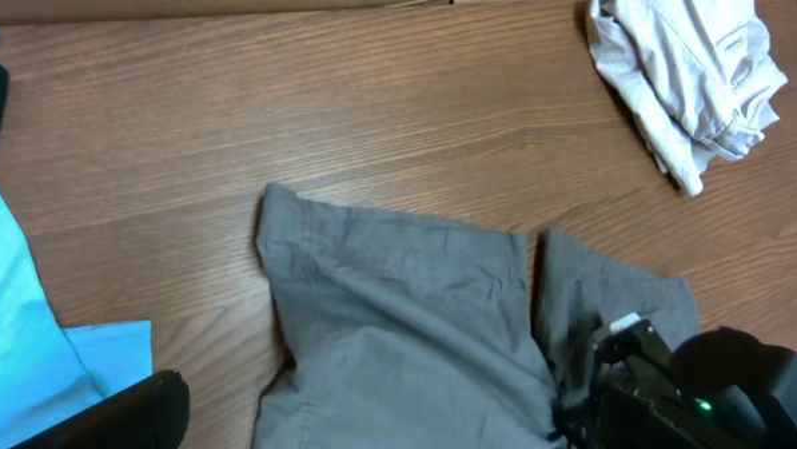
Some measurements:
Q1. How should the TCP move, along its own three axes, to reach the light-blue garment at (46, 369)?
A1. Left by 24.9 centimeters, then down by 14.4 centimeters, then forward by 16.2 centimeters.

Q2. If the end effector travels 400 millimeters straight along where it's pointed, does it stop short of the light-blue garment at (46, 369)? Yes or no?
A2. No.

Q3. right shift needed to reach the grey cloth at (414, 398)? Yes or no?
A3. Yes.

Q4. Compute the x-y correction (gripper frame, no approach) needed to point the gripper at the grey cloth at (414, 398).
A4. Right by 1.7 centimeters, then down by 23.8 centimeters.

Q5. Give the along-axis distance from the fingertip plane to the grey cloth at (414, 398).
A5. 22.8 centimeters.

